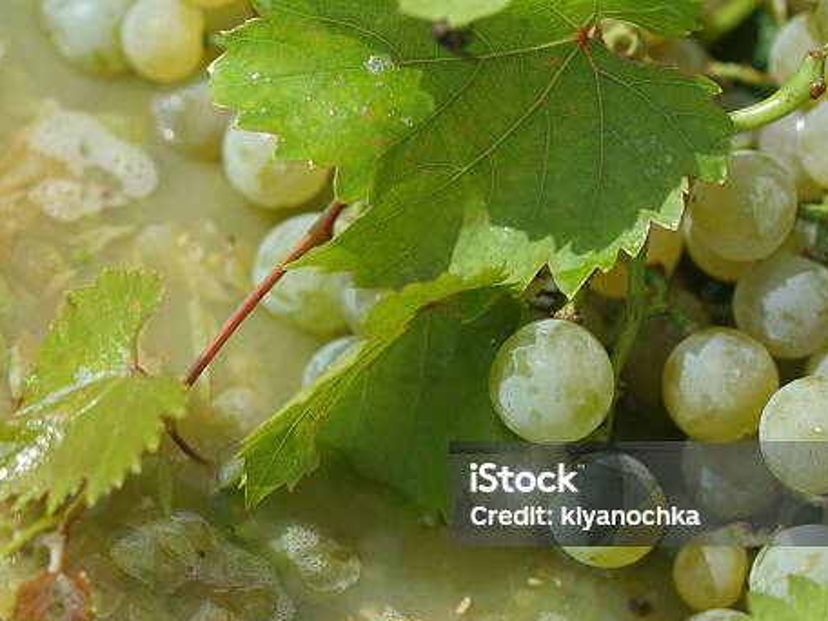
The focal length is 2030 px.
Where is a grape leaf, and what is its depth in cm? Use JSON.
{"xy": [394, 396], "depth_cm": 27.4}
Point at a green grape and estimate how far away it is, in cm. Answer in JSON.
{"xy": [552, 382], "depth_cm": 25.6}
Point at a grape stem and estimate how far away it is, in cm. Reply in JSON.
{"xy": [251, 305], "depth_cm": 26.7}
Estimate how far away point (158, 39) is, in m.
0.292
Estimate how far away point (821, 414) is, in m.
0.257
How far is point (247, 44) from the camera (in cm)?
25.5
